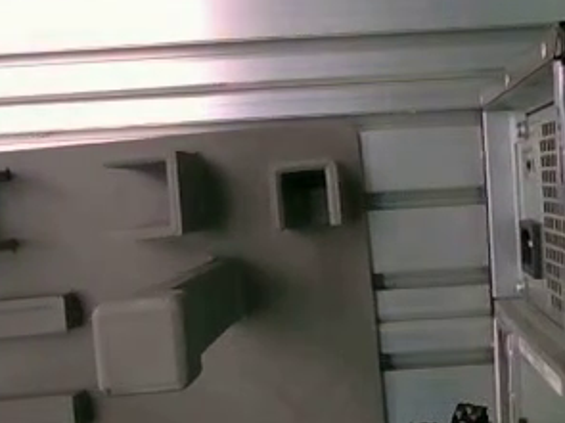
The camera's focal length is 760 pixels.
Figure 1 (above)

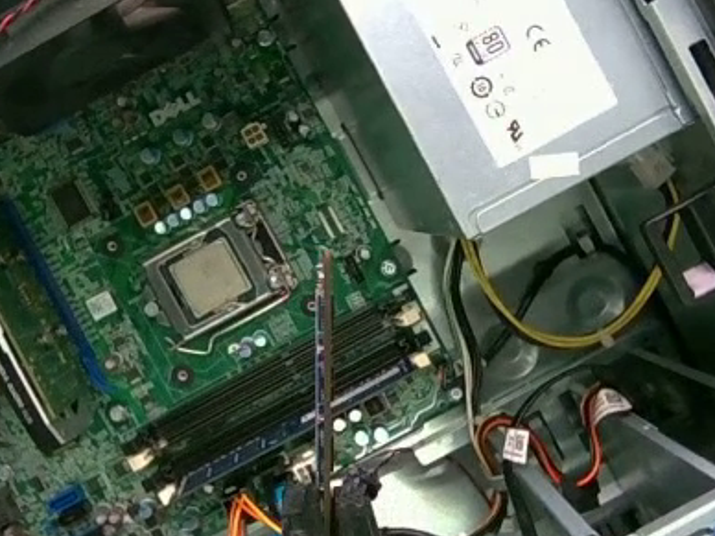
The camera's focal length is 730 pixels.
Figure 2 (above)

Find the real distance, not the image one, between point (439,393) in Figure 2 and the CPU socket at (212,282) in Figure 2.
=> 0.127 m.
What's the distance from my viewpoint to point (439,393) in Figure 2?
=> 0.378 m.
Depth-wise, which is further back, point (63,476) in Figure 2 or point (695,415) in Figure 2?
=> Point (63,476) in Figure 2.
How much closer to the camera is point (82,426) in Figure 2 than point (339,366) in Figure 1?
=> 0.049 m.
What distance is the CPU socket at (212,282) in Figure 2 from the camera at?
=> 0.361 m.
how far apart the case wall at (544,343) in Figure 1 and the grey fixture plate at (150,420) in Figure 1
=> 0.206 m.
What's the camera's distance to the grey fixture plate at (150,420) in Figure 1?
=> 0.385 m.
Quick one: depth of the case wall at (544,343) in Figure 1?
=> 0.260 m.
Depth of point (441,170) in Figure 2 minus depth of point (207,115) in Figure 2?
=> -0.121 m.
